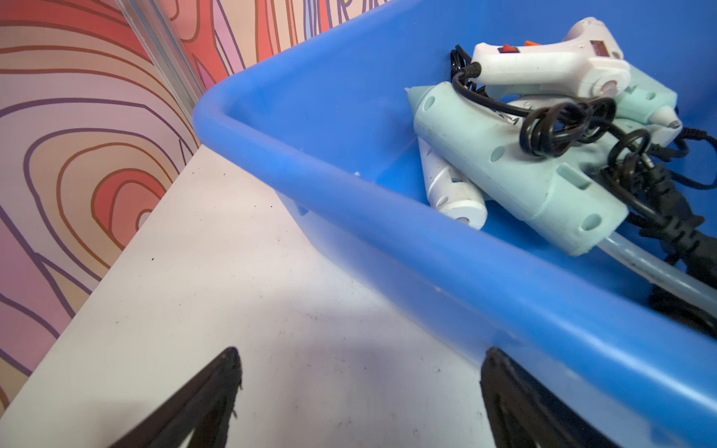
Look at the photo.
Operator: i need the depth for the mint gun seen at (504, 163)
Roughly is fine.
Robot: 15 cm
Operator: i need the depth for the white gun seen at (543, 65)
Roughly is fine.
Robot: 19 cm
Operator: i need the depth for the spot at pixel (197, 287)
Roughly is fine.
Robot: 21 cm
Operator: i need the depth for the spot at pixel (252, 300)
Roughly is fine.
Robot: 20 cm
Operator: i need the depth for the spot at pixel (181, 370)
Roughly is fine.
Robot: 17 cm
